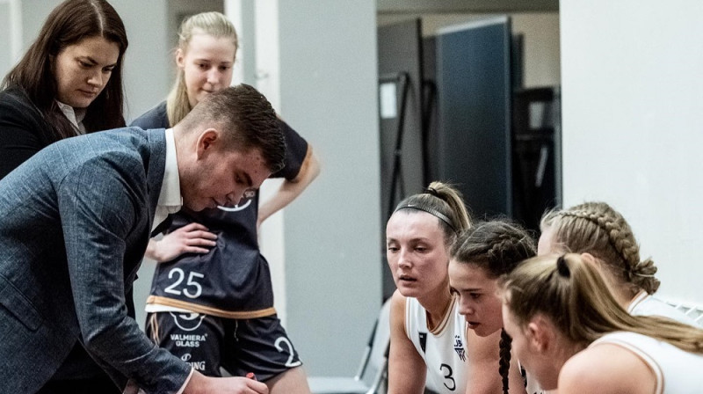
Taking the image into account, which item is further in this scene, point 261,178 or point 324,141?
point 324,141

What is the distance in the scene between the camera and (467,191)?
1214 cm

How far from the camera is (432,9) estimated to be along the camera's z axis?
14.9 metres

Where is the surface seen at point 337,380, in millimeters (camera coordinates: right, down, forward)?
(-50, 668, 7883)

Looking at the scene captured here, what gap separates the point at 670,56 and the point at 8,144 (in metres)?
1.77

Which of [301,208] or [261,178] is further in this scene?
[301,208]

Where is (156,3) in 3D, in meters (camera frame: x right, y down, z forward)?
(-0.99, -0.98, 11.00)

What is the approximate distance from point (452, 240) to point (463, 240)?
0.50 m

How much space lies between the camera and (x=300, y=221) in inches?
357

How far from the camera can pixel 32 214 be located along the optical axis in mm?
3572

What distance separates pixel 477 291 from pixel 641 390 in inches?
51.2

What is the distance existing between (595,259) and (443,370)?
109 cm

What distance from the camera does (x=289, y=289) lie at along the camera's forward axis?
29.8ft

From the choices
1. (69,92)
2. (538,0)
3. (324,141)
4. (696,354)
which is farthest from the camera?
(538,0)

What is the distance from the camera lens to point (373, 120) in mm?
9078

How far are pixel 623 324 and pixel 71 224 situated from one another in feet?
2.94

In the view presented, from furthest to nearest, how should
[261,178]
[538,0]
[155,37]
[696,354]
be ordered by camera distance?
1. [538,0]
2. [155,37]
3. [261,178]
4. [696,354]

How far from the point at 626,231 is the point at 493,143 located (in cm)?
751

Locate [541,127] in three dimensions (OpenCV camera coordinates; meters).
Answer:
(1.10, -0.40, 12.45)

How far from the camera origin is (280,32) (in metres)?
8.90

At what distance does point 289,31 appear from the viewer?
8.92 meters

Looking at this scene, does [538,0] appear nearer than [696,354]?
No

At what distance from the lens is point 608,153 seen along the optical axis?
5.87 metres
